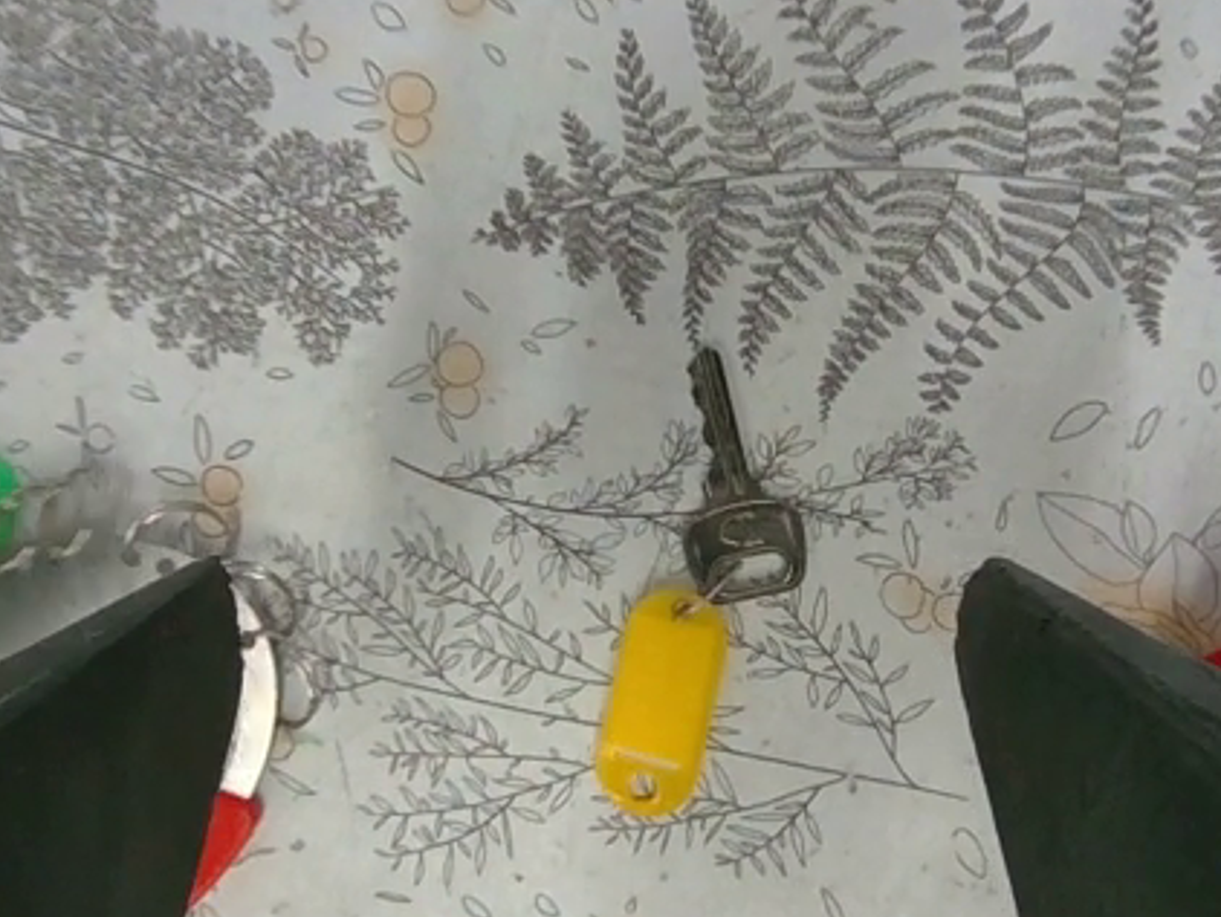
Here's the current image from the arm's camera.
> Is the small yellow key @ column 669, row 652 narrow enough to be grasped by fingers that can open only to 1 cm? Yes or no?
no
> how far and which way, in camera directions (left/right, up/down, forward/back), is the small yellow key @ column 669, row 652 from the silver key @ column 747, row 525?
left 1.6 cm, down 2.7 cm, forward 0.1 cm
